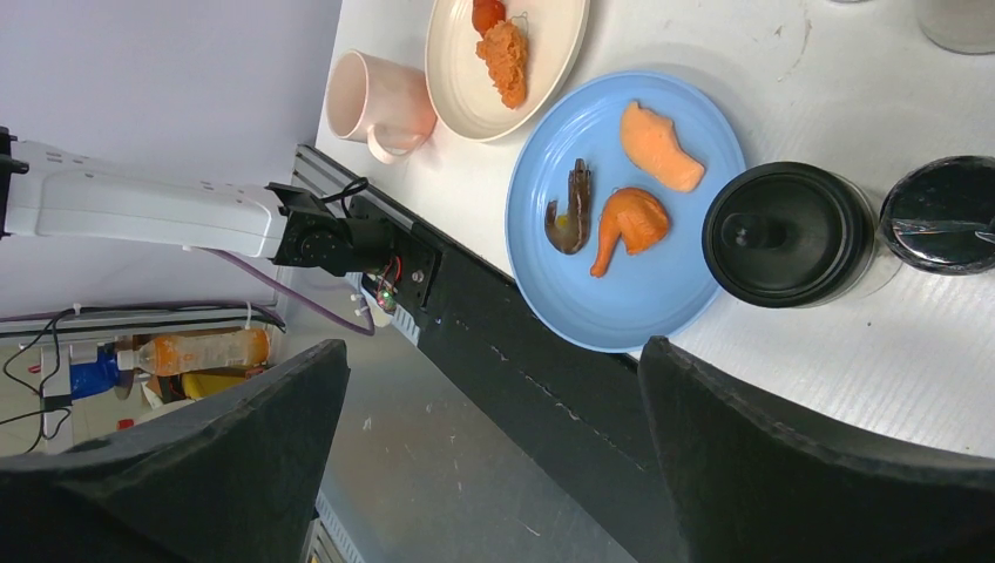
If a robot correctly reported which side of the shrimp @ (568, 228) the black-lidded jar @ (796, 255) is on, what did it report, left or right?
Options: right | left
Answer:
right
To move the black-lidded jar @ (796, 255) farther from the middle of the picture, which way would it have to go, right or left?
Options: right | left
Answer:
right
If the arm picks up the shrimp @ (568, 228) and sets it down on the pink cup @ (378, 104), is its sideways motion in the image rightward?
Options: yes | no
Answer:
no
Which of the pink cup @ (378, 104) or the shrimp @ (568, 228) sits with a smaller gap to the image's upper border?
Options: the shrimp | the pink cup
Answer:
the pink cup
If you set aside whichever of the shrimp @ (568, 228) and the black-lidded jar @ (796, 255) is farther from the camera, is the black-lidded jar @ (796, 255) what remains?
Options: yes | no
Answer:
yes
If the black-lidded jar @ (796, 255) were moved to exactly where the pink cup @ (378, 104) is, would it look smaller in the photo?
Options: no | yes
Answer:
yes
